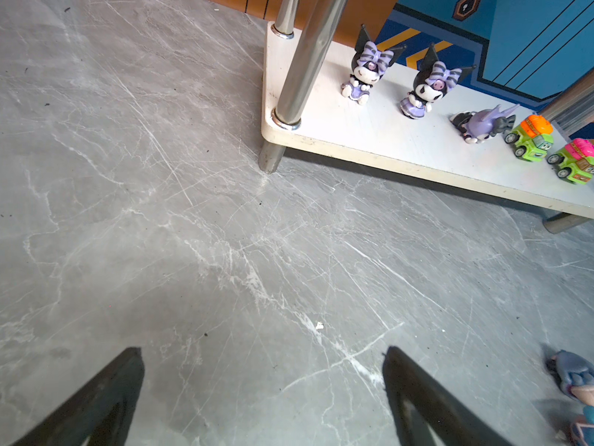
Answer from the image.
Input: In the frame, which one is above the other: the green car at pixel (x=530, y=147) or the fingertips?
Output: the green car at pixel (x=530, y=147)
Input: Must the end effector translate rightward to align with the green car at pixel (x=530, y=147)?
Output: yes
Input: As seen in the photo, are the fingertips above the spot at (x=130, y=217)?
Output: no
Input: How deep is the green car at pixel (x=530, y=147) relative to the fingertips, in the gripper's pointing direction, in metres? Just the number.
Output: 0.258
